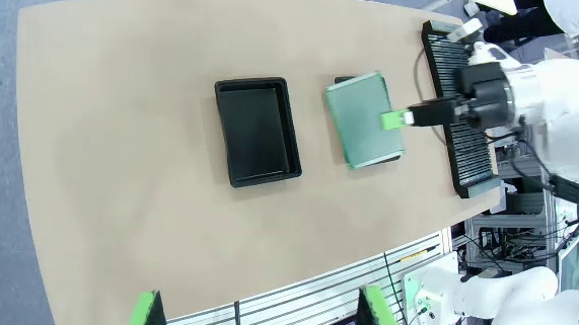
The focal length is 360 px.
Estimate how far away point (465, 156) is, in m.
0.875
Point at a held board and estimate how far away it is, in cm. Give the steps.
Location: (366, 122)
Edge pixels: (351, 77), (380, 162)
Apparent size = sqrt((380 - 351)**2 + (162 - 77)**2) = 90 px
Actual size ~ 18.7 cm
Distance = focal length * actual size / apparent size = 360 * 18.7 / 90 = 74.8 cm
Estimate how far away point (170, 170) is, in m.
0.609
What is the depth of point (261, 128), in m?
0.675
